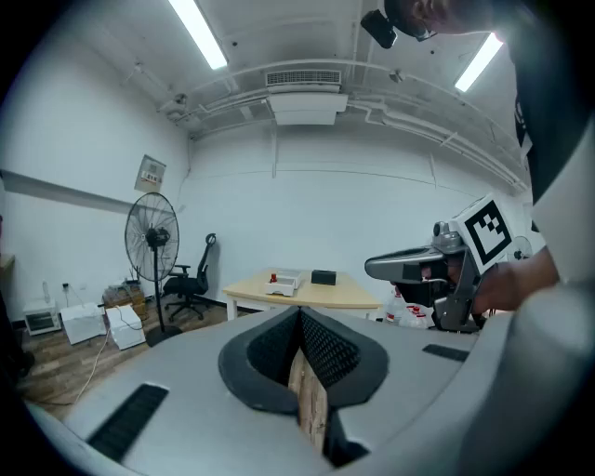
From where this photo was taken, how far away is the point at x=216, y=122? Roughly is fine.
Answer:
1.9 m
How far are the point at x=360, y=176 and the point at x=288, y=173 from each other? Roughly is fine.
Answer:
1.0 m
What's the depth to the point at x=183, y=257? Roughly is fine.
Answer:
2.0 m
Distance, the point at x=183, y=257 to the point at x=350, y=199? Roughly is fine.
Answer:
2.8 m
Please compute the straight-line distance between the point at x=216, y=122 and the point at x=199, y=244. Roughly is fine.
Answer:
2.3 m
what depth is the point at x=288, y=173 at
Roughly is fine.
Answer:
1.9 m
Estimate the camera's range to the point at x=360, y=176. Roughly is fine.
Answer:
1.8 m
